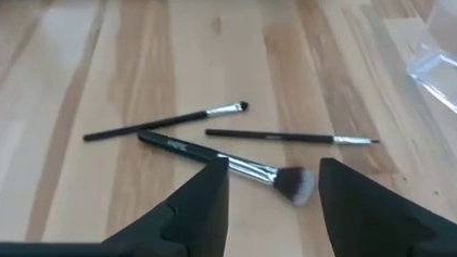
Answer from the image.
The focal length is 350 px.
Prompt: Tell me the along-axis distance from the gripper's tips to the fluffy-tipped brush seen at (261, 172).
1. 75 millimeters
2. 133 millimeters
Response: 2. 133 millimeters

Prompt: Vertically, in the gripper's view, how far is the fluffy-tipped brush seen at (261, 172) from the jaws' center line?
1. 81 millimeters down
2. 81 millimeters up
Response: 1. 81 millimeters down

